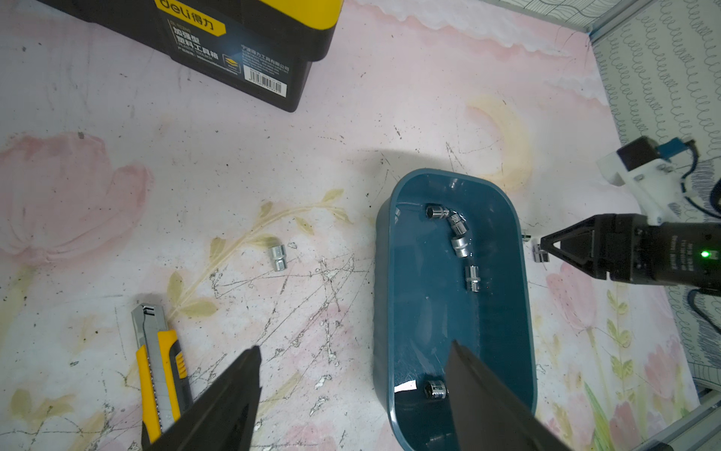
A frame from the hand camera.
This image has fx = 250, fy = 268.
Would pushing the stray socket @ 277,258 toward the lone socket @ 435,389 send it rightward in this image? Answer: yes
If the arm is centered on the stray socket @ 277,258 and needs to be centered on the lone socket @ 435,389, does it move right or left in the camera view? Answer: right
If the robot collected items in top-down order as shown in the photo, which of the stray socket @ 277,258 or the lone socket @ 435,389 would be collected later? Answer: the lone socket
